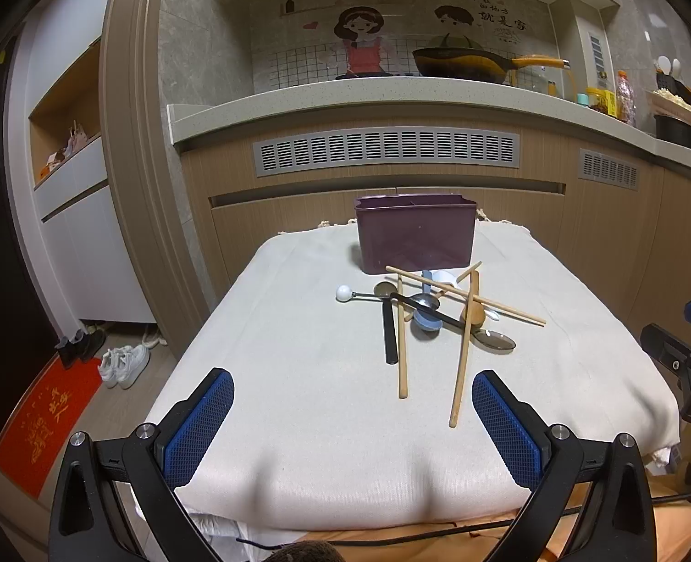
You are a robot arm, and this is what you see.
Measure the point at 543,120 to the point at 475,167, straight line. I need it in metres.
0.226
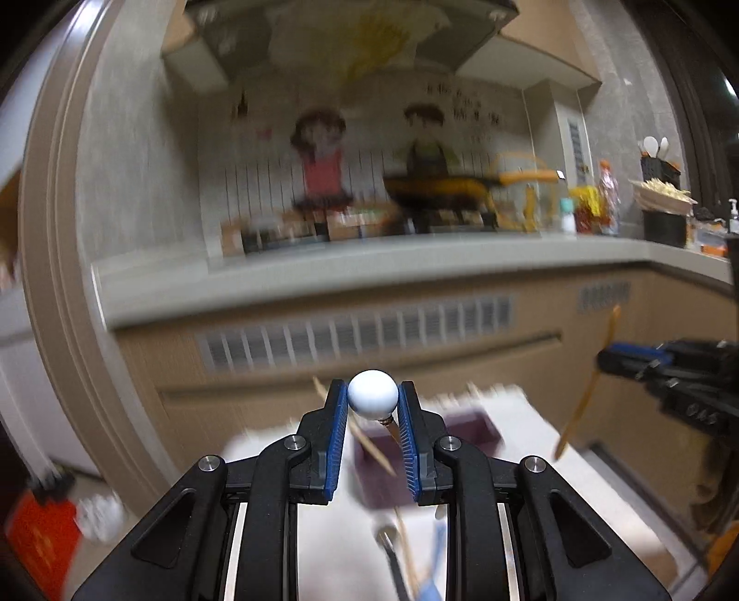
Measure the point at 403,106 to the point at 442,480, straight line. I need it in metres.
1.135
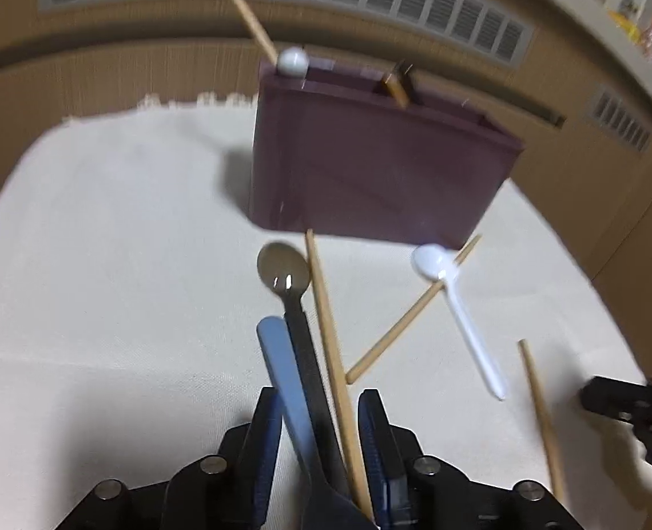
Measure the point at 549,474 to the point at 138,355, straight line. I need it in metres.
0.244
